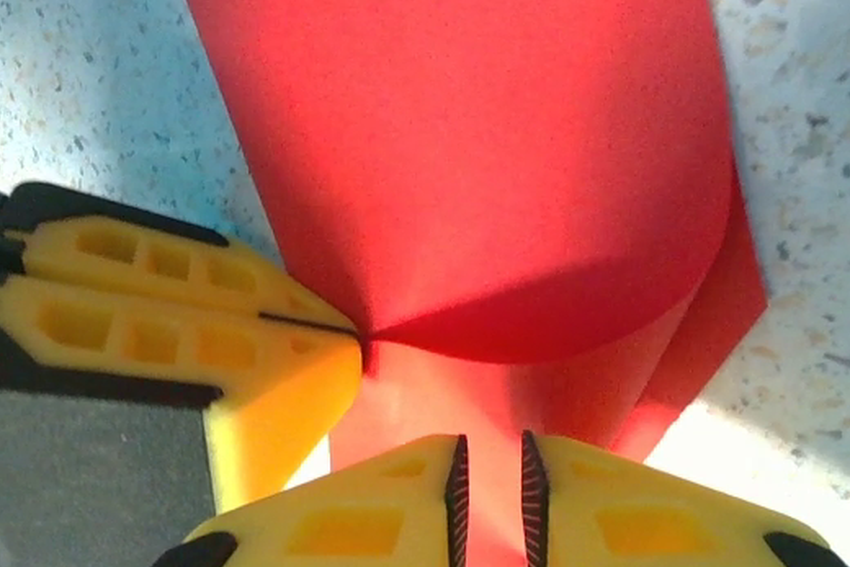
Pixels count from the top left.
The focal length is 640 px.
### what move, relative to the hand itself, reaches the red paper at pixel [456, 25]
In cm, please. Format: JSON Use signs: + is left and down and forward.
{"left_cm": 0.7, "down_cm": -5.5, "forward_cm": 4.5}

